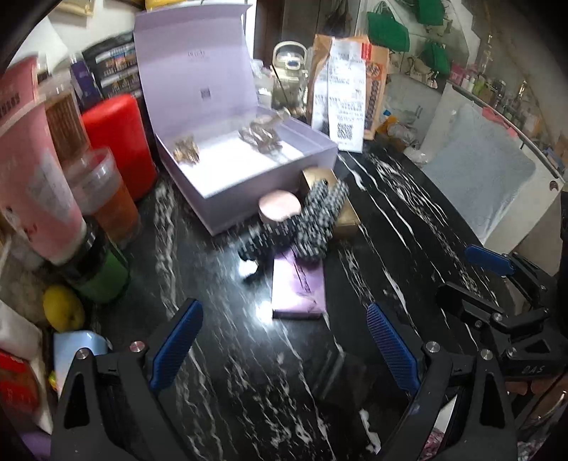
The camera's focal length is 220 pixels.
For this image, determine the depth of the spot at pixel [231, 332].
18.9 cm
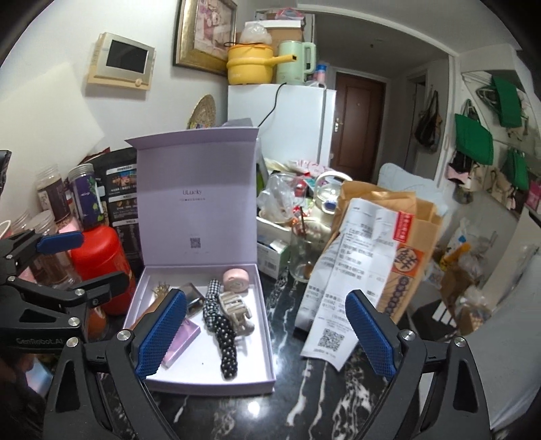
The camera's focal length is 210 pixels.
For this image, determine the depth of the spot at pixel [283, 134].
89.3 cm
